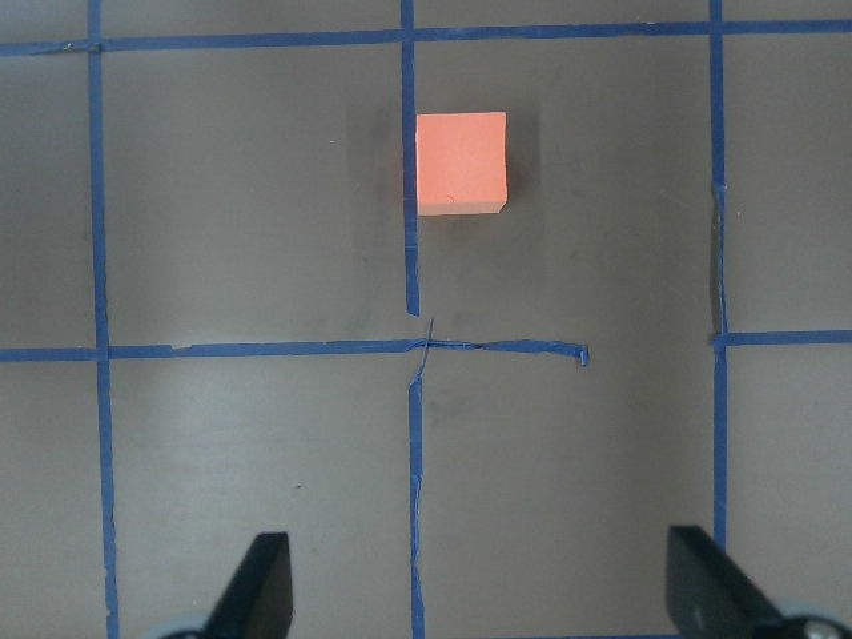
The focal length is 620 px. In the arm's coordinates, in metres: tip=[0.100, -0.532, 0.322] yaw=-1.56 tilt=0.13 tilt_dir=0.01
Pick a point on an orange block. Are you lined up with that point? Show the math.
Orange block: at (461, 161)
Where the gripper would land: (448, 408)
Error right in the image ≈ 0.012 m
Error up in the image ≈ 0.174 m
Image right, in the arm's axes = (cos(yaw), sin(yaw)) = (cos(-1.56), sin(-1.56)) = (0.011, -1.000)
Image up, in the arm's axes = (-sin(yaw), cos(yaw)) = (1.000, 0.011)
Move = error right × image right + error up × image up = 0.012 × (0.011, -1.000) + 0.174 × (1.000, 0.011) = (0.174, -0.010) m
New position = tip + move = (0.100, -0.532) + (0.174, -0.010) = (0.274, -0.542) m
Length of the move = √(0.174² + (-0.010)²) = 0.174 m
Lined up (within 0.02 m)? 0.174 ≥ 0.02, so no
